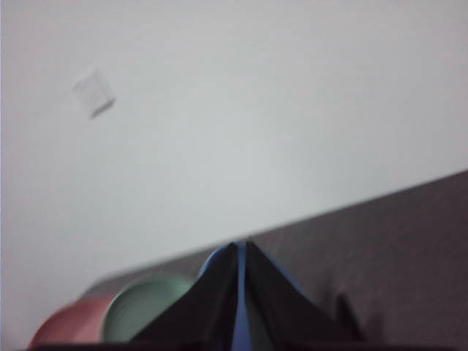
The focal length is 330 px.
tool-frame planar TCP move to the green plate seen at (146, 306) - left 13.1 centimetres / down 26.9 centimetres
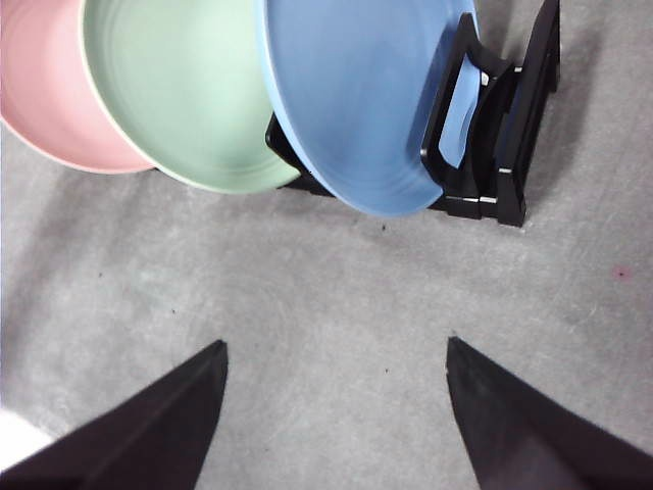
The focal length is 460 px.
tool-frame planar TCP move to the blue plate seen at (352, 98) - right 1.0 centimetres / up 5.3 centimetres
